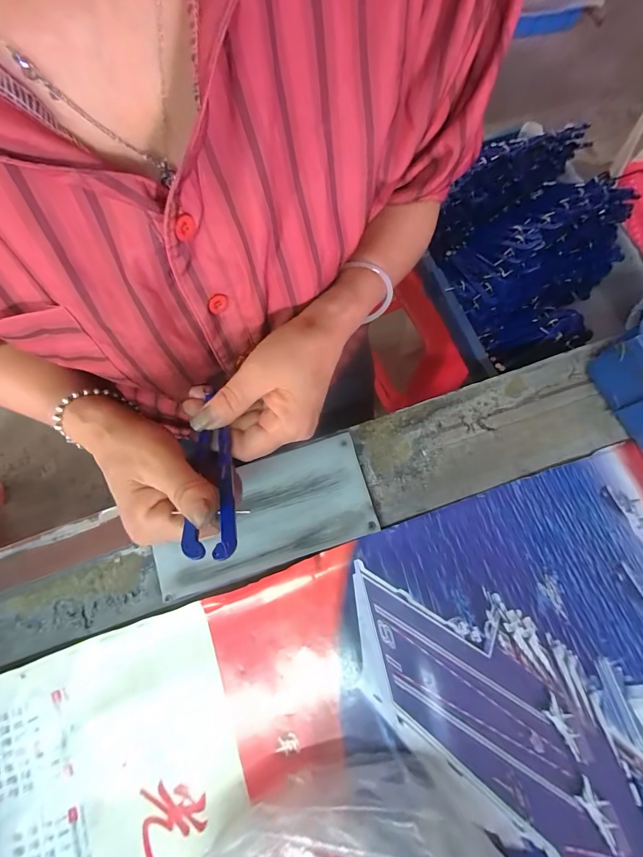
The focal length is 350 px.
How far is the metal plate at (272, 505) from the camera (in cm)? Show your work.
Opposite edges: (153, 554), (365, 480)
Physical span ≈ 20.2 cm
Apparent span = √((365 - 153)² + (554 - 480)²) = 225 px
Depth = focal length × physical span / apparent span = 350 × 20.2 / 225 = 31.4 cm
